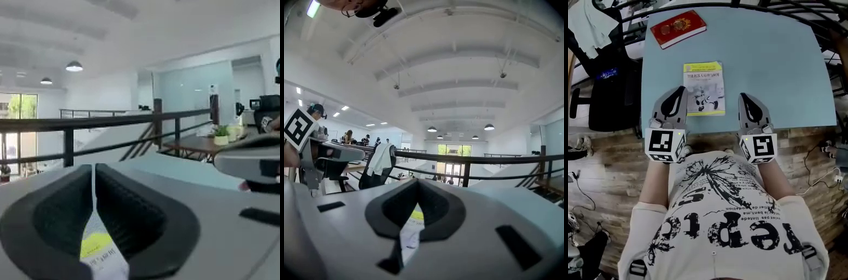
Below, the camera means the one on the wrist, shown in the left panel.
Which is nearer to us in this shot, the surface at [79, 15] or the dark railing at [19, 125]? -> The dark railing at [19, 125]
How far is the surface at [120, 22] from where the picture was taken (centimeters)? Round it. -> 416 cm
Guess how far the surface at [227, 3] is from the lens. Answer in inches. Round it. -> 114 in
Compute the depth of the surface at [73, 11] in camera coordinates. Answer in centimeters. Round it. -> 320 cm
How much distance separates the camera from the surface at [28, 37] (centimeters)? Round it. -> 370 cm
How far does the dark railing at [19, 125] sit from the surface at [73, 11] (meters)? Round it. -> 4.30 m
